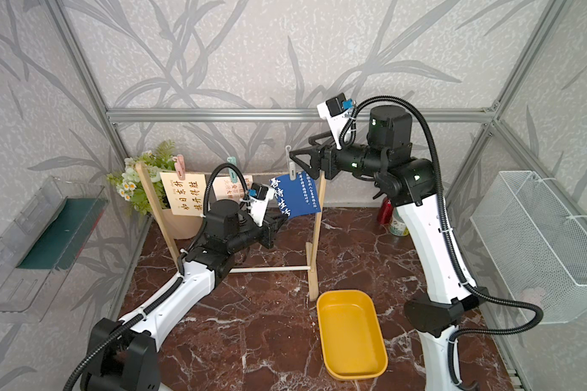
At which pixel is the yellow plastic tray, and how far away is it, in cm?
(350, 313), 94.5 cm
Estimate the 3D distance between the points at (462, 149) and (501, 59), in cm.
29.6
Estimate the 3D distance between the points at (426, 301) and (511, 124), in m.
0.708
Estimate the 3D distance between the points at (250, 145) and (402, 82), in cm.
50.8
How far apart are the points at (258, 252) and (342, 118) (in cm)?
62.2
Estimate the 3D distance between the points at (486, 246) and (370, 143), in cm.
53.8
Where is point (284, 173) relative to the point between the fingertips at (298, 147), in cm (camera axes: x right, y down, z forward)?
-3.0, 5.2, 2.5
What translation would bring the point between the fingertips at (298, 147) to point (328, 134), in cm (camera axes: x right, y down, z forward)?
6.4, -2.3, -1.3
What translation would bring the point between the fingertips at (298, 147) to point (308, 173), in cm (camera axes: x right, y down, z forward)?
1.8, 6.4, -4.5
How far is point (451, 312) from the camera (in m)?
0.500
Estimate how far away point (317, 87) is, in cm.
91.9
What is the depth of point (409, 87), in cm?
92.0
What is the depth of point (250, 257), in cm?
107.8
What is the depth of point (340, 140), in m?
0.576
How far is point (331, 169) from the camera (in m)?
0.605
